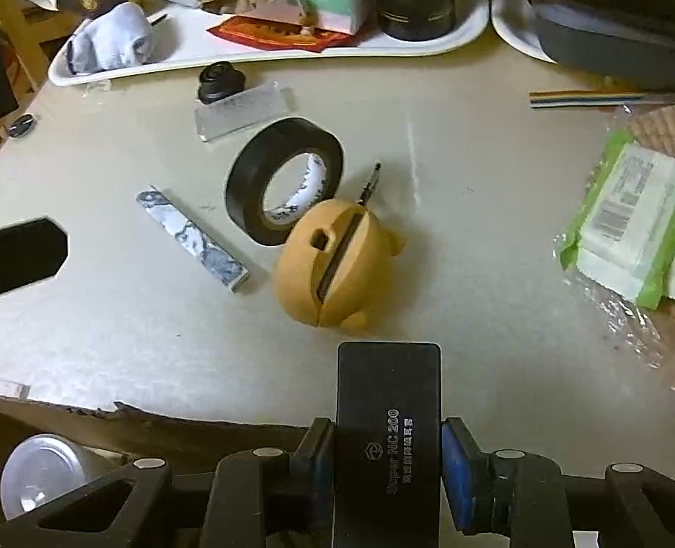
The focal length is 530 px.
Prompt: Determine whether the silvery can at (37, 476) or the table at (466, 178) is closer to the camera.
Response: The silvery can.

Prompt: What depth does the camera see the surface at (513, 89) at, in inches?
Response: Approx. 14.3 in.

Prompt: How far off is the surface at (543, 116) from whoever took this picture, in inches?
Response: Approx. 13.6 in.

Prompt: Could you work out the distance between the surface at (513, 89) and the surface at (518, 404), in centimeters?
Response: Approx. 23.2 cm.

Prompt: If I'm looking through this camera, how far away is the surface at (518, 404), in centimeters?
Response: Approx. 25.2 cm.

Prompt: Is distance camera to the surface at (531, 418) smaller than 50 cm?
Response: Yes.

